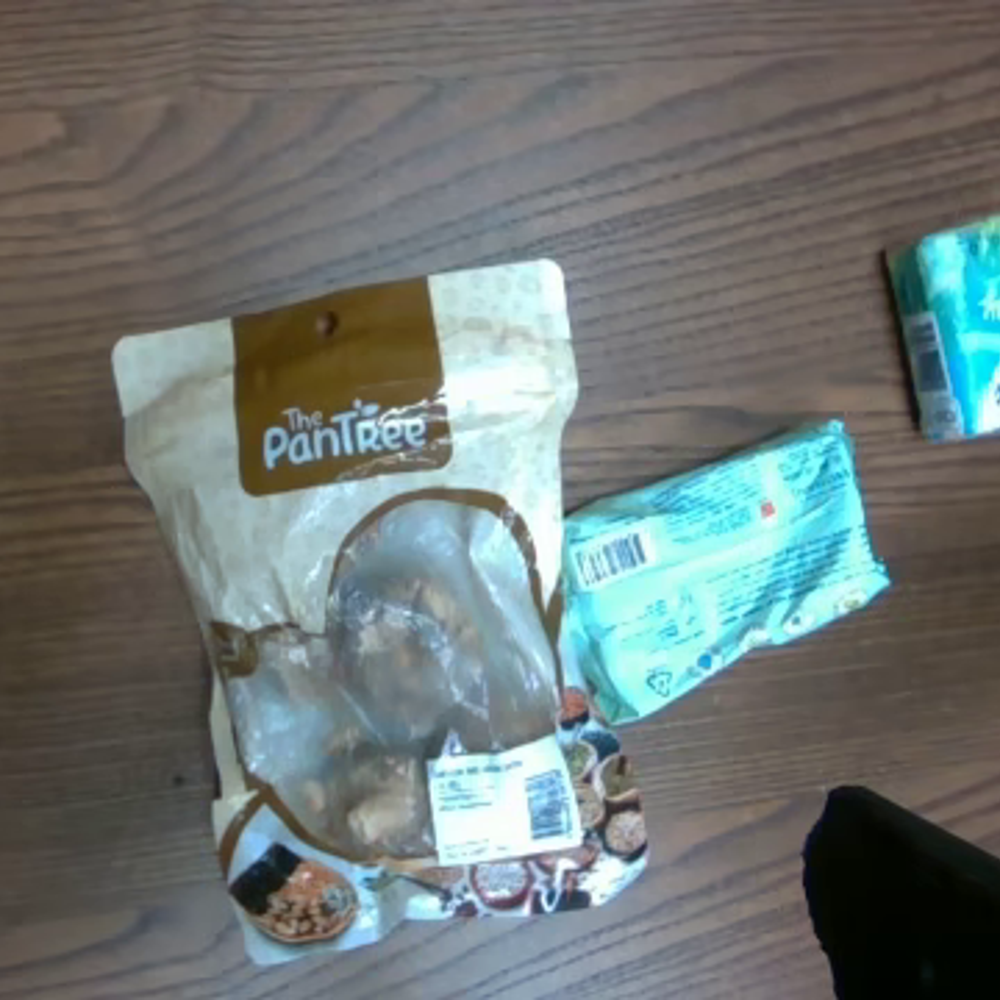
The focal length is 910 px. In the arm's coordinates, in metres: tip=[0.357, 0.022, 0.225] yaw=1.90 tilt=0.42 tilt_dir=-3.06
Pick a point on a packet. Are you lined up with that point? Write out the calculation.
Packet: at (343, 418)
Going straight down, the gripper lands at: (309, 574)
Error right in the image ~ 0.011 m
Error up in the image ~ 0.050 m
Image right, in the arm's axes = (cos(yaw), sin(yaw)) = (cos(1.90), sin(1.90)) = (-0.323, 0.946)
Image up, in the arm's axes = (-sin(yaw), cos(yaw)) = (-0.946, -0.323)
Move = error right * image right + error up * image up = 0.011 * (-0.323, 0.946) + 0.050 * (-0.946, -0.323) = (-0.051, -0.006) m
Target = tip + move = (0.357, 0.022) + (-0.051, -0.006) = (0.306, 0.016) m
Distance to move = sqrt((-0.051)**2 + (-0.006)**2) = 0.051 m
Lined up (within 0.02 m)? 0.051 >= 0.02, so no
